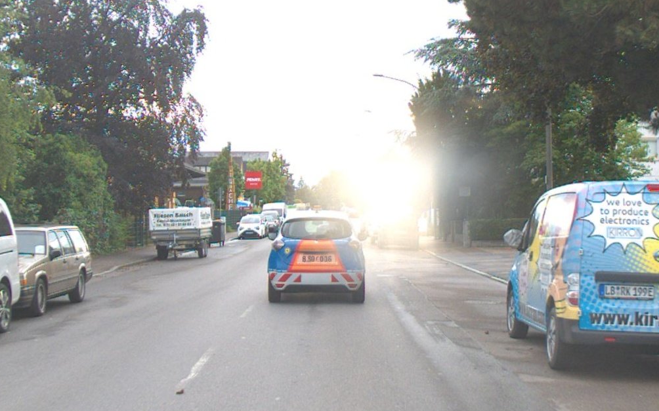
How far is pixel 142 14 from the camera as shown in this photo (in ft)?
146

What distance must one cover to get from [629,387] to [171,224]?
30142 mm

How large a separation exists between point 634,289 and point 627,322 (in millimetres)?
311

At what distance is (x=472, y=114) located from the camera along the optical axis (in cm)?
5379

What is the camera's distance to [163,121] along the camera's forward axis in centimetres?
4497

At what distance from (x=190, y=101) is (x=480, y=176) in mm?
13395

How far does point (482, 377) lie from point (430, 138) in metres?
42.1

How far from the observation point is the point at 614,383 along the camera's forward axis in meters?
9.58

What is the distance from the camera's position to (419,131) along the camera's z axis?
50710 millimetres

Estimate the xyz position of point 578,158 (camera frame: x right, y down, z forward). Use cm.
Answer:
(1079, -193, 4580)

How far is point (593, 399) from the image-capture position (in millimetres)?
8652

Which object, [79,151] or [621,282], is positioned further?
[79,151]

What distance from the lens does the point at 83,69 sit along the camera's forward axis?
4484 centimetres

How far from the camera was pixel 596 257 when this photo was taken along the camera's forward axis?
1005 centimetres

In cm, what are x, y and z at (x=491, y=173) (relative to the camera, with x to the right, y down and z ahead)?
(745, -142, 4875)

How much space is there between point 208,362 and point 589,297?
3823mm

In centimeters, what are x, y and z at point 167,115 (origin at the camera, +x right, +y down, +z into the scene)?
(-695, -368, 4545)

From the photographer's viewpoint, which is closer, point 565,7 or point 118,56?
point 565,7

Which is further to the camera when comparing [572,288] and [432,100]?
[432,100]

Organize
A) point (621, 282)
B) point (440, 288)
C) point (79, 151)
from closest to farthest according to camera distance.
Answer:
point (621, 282) < point (440, 288) < point (79, 151)

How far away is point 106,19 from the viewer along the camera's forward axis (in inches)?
1776

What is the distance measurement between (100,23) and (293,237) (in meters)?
29.9

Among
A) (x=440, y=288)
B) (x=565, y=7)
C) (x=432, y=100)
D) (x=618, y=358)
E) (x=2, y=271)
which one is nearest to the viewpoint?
(x=618, y=358)
